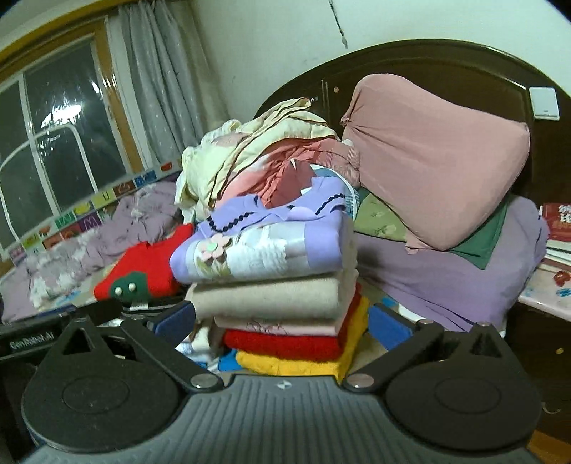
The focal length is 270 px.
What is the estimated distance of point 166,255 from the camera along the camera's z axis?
0.46m

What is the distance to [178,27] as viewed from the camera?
1426mm

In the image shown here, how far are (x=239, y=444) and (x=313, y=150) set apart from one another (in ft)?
2.53

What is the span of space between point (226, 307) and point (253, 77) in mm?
1473

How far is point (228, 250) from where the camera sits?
0.31m

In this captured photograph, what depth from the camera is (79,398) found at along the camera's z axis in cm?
3.9

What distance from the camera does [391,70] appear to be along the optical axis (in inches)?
24.91

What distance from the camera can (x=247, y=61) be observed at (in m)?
1.32

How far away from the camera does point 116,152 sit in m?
1.58

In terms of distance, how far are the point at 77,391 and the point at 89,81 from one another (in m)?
2.26

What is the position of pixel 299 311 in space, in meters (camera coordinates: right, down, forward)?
(0.019, 0.081, 0.297)

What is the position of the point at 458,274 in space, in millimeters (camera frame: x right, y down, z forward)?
(302, 57, 382)

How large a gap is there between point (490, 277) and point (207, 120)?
1954mm

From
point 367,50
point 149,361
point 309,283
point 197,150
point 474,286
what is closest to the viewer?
point 149,361

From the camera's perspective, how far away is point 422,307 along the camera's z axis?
42.2 centimetres

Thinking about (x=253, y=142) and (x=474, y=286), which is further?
(x=253, y=142)

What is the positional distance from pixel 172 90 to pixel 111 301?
1724mm

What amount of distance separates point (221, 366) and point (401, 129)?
0.65 m

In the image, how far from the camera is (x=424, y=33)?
518 millimetres

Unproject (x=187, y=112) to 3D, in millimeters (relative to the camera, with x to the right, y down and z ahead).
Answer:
(-682, -917, 1664)

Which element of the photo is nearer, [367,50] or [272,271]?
[272,271]

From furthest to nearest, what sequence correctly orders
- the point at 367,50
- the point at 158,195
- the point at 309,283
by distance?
the point at 158,195 > the point at 367,50 > the point at 309,283

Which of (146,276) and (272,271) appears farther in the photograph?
(146,276)
